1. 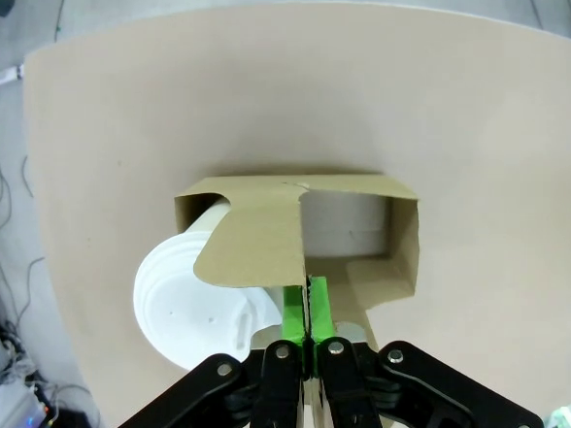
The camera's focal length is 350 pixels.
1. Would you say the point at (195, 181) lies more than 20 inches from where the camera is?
no
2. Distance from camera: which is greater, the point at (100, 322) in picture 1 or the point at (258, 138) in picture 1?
the point at (100, 322) in picture 1
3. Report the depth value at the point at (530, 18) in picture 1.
41.9 inches
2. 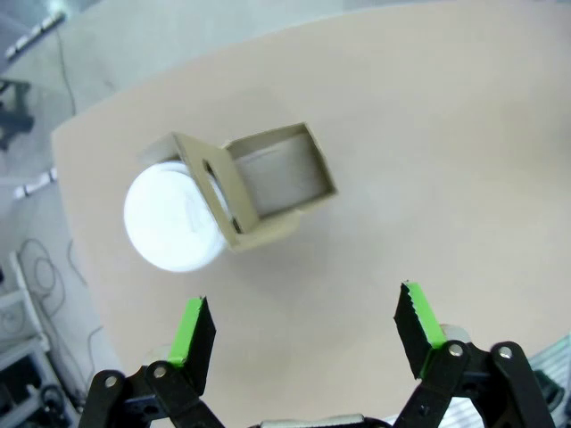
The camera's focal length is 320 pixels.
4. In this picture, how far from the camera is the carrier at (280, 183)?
16.4 inches
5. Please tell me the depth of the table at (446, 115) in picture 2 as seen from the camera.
15.5 inches
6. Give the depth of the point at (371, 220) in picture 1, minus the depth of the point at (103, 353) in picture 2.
-43.5 inches
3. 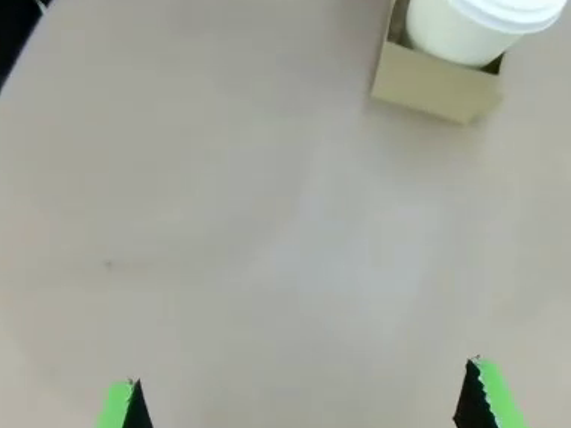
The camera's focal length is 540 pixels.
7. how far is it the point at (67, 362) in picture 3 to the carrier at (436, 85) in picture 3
14.1 inches
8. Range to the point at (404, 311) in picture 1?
14.7 inches
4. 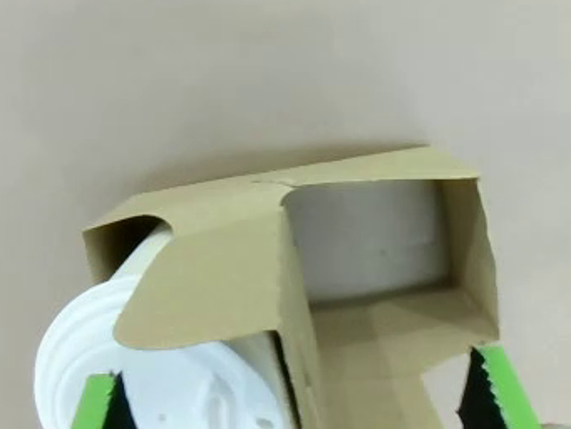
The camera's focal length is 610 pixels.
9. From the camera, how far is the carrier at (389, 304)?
13.7 inches
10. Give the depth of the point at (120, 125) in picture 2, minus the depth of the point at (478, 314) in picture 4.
4.4 inches
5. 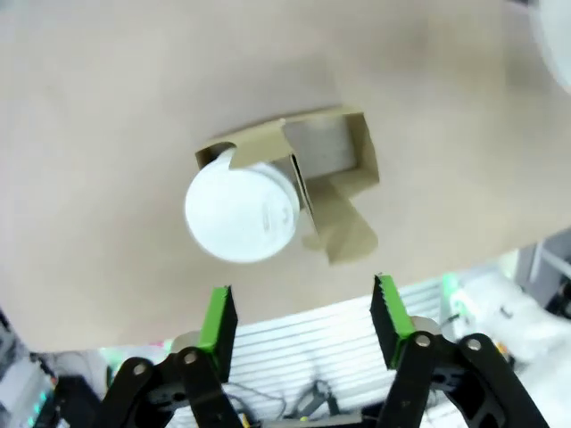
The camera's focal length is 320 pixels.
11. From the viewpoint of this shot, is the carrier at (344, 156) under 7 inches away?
no
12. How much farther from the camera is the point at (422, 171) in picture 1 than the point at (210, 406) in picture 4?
6.2 inches
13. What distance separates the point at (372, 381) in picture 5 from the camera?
30.6 inches
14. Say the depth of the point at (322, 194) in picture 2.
16.2 inches
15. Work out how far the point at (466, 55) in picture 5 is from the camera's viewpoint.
14.6 inches
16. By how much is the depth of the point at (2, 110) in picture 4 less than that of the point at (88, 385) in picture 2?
45.1 inches
